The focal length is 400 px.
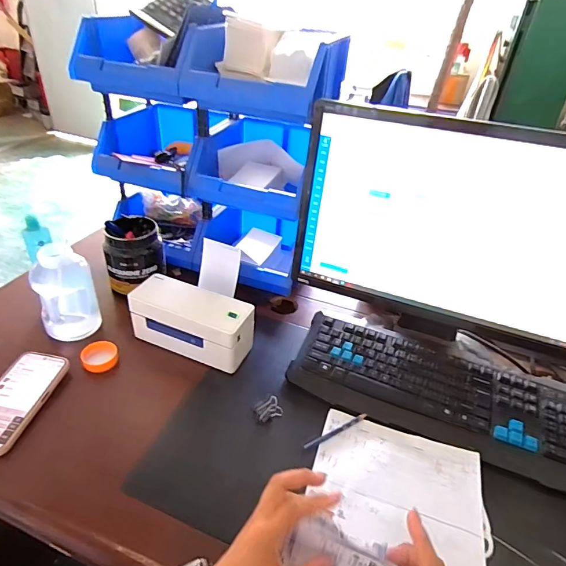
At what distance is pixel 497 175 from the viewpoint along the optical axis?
62.6 cm

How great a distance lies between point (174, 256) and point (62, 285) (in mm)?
255

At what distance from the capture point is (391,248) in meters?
0.68

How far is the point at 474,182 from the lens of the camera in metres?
0.63

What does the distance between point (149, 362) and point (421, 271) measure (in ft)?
1.62

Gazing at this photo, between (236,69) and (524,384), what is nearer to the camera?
(524,384)

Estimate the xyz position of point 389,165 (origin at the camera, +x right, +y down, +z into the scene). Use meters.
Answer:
(0.163, -0.182, 0.638)

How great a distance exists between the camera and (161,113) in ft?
3.15

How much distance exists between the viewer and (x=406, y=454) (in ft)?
1.86

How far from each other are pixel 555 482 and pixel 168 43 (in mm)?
871

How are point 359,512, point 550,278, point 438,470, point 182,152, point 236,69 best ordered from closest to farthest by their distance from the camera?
point 359,512 < point 438,470 < point 550,278 < point 236,69 < point 182,152

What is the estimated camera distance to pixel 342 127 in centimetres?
62.2

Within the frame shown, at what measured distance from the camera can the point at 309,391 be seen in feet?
2.02

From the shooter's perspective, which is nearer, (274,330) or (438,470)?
(438,470)

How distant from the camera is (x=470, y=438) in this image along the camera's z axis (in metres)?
0.58

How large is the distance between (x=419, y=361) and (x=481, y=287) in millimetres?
156

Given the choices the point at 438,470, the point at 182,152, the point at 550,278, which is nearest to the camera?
the point at 438,470

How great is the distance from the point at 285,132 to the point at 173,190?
287mm

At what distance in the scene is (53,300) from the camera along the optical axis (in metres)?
0.66

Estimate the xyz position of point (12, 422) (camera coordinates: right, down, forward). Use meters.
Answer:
(-0.374, 0.193, 0.540)

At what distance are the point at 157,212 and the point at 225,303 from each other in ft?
1.40

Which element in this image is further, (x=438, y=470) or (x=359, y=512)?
(x=438, y=470)

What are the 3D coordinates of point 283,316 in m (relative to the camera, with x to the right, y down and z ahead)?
(0.000, 0.067, 0.797)
